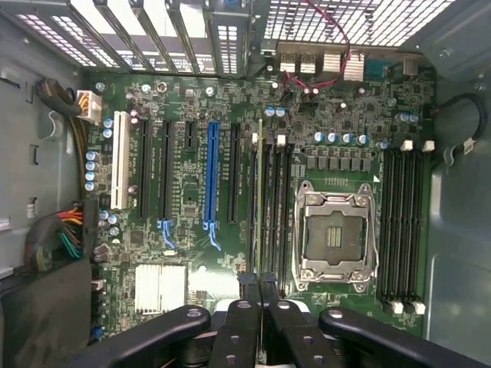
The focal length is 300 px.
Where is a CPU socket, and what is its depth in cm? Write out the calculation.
Position in the image: (334, 249)
Opposite edges: (334, 282), (337, 193)
Apparent size = √((337 - 334)² + (282 - 193)²) = 89 px
Physical size ≈ 8.3 cm
Depth = focal length · physical size / apparent size = 300 · 8.3 / 89 = 28.0 cm
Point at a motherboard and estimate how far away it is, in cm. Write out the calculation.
Position in the image: (224, 178)
Opposite edges: (99, 202), (428, 201)
Apparent size = √((428 - 99)² + (202 - 201)²) = 329 px
Physical size ≈ 30.7 cm
Depth = focal length · physical size / apparent size = 300 · 30.7 / 329 = 28.0 cm
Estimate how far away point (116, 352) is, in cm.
7.7
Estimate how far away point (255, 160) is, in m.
0.28
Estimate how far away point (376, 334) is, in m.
0.09
